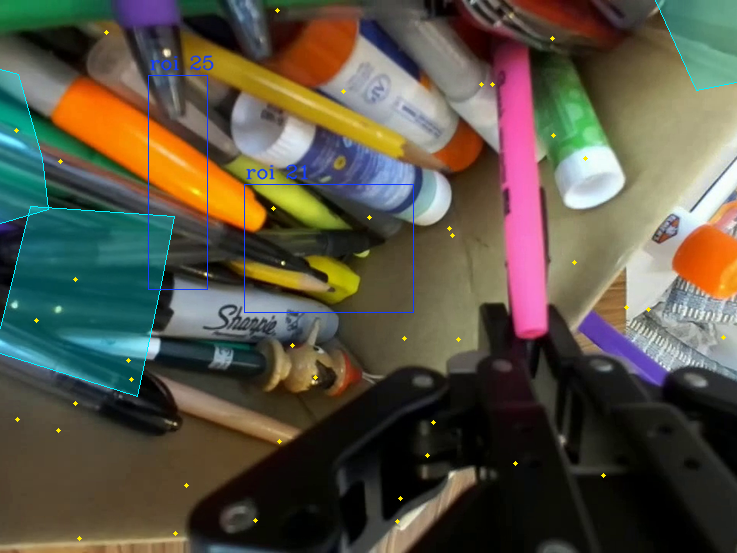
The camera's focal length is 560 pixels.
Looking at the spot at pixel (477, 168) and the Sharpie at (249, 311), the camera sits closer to the Sharpie at (249, 311).
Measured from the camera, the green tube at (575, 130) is 175 millimeters away.
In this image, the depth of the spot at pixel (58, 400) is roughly 148 millimeters.
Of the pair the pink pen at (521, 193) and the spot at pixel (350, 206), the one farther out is the spot at pixel (350, 206).
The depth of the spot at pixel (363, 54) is 150 millimeters.
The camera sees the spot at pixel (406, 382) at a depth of 118 millimeters.
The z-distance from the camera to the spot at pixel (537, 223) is 158 millimeters.
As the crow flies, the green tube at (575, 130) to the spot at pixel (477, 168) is 52 millimeters.
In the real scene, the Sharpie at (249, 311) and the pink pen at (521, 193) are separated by 95 millimeters, point to point.
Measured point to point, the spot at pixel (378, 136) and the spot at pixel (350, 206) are 65 millimeters apart.
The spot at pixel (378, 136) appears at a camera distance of 144 millimeters.
